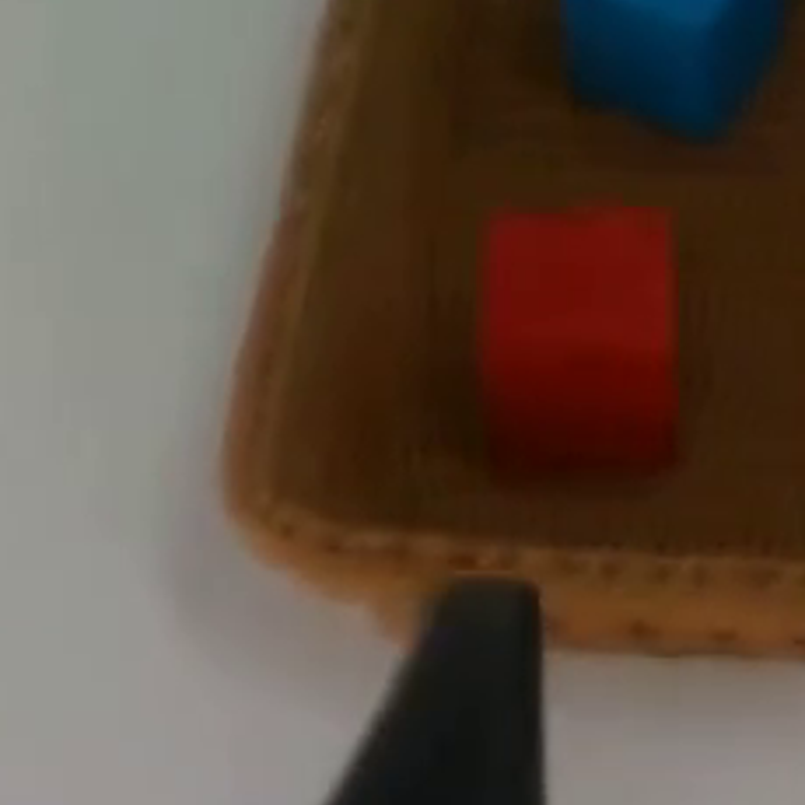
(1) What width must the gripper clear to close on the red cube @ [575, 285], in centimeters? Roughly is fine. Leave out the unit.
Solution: 5
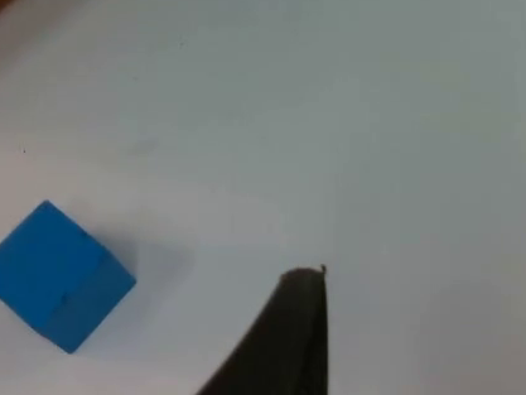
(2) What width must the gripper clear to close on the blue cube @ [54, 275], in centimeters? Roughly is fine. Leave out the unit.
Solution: 7
